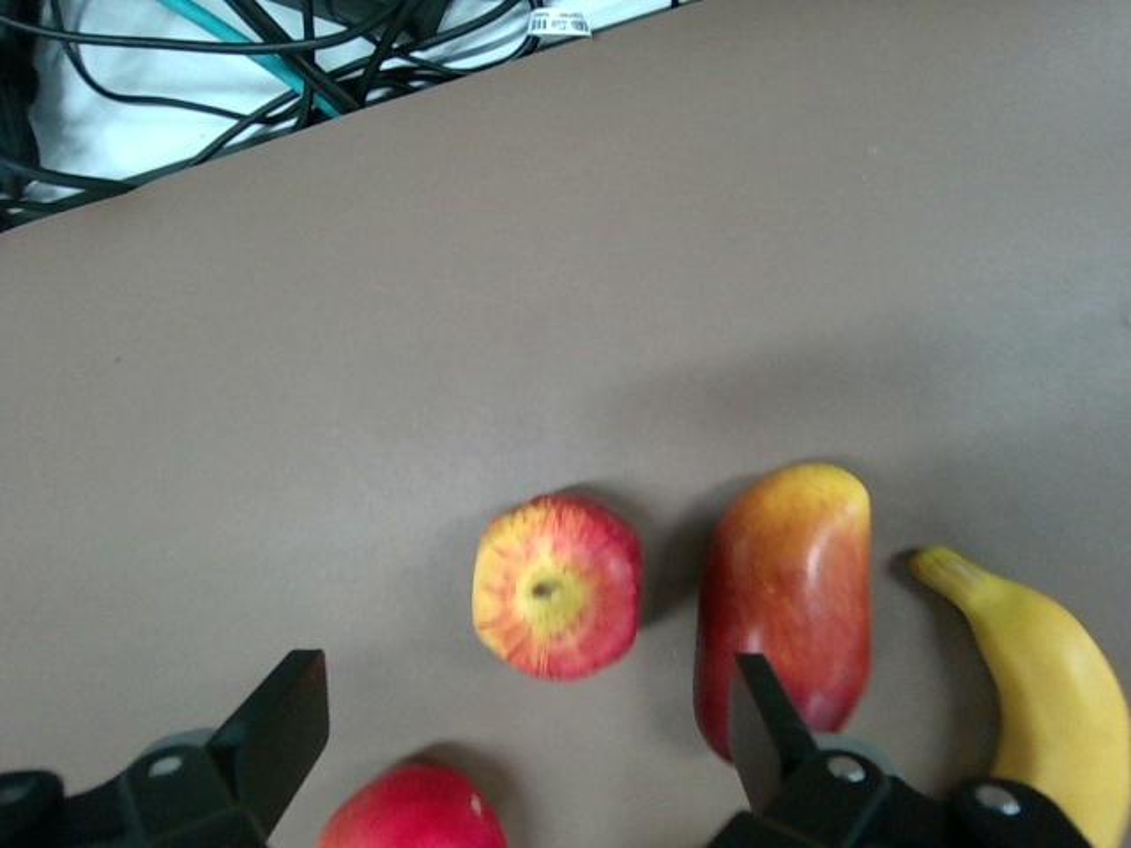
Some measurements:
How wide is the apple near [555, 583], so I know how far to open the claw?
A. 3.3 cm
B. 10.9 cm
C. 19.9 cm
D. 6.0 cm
D. 6.0 cm
